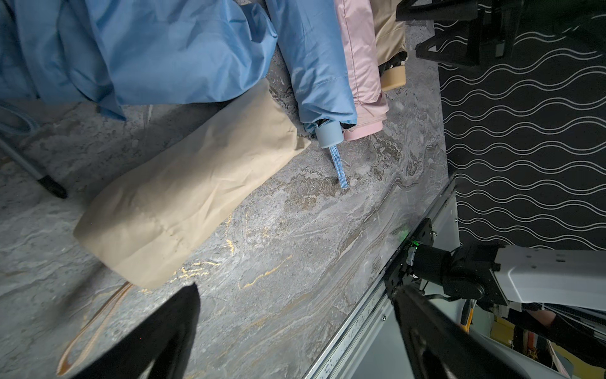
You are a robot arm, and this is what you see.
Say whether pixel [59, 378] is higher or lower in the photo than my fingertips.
Lower

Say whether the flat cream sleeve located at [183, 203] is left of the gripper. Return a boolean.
True

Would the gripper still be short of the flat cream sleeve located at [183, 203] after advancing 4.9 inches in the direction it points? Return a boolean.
False

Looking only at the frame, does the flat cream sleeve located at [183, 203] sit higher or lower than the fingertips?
Higher

